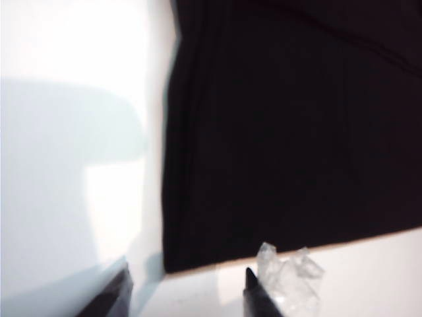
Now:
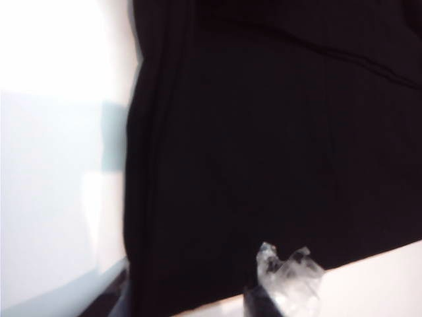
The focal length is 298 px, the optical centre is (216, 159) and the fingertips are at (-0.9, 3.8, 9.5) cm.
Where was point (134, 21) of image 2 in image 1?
[175, 1]
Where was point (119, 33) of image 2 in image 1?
[157, 6]
